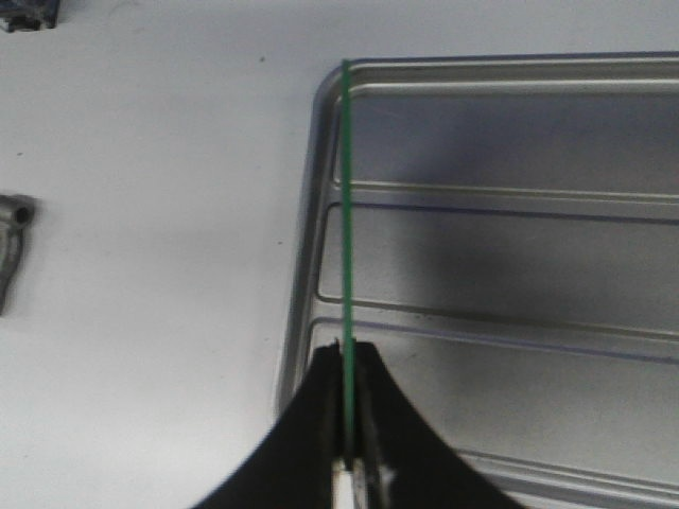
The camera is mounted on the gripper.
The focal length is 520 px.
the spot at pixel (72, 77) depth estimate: 25.2 cm
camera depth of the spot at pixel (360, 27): 21.9 cm
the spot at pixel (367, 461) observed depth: 7.6 cm
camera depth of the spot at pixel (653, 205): 17.7 cm
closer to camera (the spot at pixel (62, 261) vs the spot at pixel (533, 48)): the spot at pixel (533, 48)
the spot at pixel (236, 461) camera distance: 19.7 cm
